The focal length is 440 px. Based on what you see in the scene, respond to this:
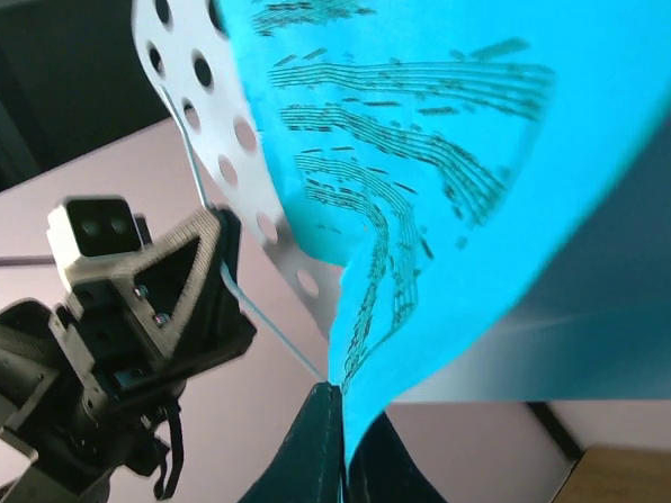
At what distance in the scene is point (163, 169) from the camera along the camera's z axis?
75.7 centimetres

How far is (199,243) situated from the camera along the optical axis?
0.229 meters

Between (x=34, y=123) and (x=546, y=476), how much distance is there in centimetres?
323.8

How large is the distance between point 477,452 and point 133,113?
290.5cm

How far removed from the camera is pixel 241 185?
0.874 ft

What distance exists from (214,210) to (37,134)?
328.7cm

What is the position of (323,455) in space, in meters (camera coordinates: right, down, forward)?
(-0.002, 0.030, 0.064)

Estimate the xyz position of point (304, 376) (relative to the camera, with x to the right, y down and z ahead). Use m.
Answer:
(-0.051, 0.206, 0.724)

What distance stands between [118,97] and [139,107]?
0.133 m

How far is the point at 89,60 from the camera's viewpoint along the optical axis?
2.436 metres

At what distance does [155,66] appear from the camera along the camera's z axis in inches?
10.65

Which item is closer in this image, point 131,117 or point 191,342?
point 191,342

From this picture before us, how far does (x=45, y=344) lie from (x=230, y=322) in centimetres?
13.4

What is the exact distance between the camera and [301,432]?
0.227 ft

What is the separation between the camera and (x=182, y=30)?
0.758 feet

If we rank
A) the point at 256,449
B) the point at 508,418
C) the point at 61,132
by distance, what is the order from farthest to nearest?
the point at 61,132 > the point at 508,418 > the point at 256,449

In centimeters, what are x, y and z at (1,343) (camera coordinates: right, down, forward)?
(-21.3, 5.9, 27.6)

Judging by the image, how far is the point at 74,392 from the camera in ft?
0.943

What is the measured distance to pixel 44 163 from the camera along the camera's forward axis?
2971mm

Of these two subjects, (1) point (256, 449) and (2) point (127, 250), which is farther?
(1) point (256, 449)

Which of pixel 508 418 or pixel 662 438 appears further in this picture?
pixel 508 418

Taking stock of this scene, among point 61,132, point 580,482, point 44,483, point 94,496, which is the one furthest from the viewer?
point 61,132

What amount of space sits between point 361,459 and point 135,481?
66.4 centimetres
